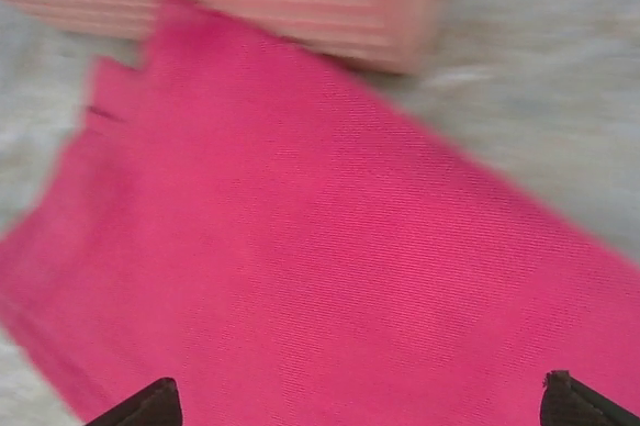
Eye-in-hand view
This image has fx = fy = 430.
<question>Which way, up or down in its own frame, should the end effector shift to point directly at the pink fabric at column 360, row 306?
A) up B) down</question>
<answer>B)</answer>
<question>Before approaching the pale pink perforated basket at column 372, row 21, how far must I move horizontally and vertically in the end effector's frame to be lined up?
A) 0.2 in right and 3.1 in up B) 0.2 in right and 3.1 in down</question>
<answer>A)</answer>
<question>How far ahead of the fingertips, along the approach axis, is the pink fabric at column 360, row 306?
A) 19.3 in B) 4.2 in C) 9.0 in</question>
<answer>B)</answer>
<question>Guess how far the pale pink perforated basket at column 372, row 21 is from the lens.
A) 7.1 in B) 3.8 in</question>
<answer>A)</answer>
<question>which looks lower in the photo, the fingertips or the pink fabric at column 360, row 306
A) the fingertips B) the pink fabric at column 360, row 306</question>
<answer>A)</answer>
